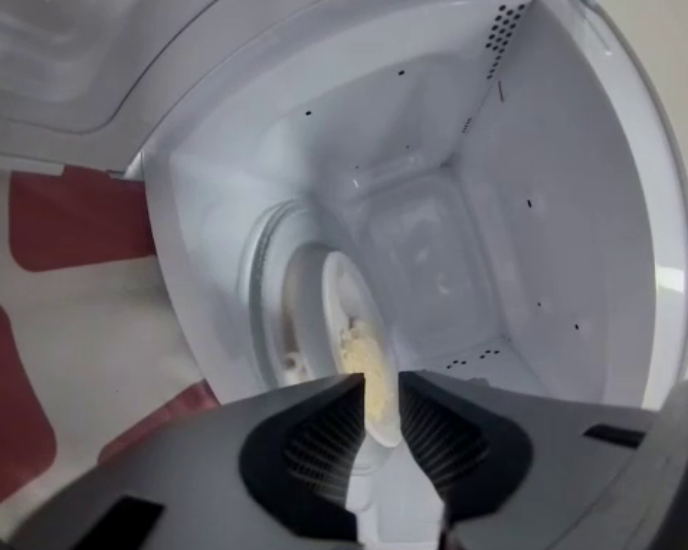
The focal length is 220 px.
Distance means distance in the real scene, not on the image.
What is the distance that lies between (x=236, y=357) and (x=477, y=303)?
0.314 meters

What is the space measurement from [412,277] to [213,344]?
0.904 ft

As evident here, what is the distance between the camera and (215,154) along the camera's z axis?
9.8 centimetres

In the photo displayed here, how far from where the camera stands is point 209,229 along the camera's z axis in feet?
0.327

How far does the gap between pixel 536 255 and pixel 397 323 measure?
0.712 feet

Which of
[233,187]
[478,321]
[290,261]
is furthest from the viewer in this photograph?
[478,321]

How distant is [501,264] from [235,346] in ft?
0.939

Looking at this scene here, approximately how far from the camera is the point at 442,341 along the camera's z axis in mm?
312

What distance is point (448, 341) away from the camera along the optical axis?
0.309 metres

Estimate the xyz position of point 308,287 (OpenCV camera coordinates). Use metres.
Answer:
(-0.023, 0.008, 0.140)

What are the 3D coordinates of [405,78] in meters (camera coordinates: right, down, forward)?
(0.036, -0.125, 0.105)

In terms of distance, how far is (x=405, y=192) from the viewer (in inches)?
11.56

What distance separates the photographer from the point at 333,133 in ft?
0.509

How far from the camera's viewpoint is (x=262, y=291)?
11.1 cm

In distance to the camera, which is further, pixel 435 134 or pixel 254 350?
pixel 435 134

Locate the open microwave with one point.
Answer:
[547,193]

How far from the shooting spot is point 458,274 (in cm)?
29.0

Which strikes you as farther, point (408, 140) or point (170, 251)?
point (408, 140)
